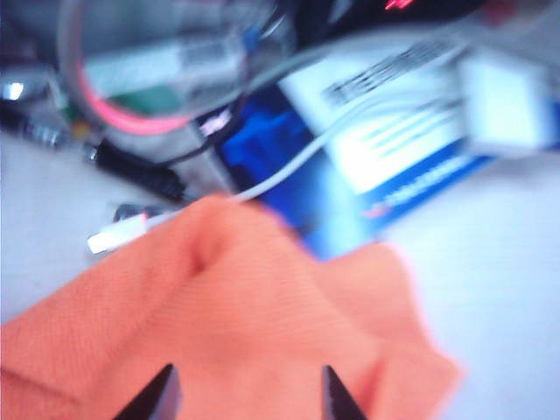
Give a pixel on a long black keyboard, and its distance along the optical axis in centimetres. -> not visible
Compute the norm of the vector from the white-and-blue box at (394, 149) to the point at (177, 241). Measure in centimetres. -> 12
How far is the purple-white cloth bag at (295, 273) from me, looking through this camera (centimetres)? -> no purple-white cloth bag visible
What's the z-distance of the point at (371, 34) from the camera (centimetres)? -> 21
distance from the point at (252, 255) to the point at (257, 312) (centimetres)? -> 2
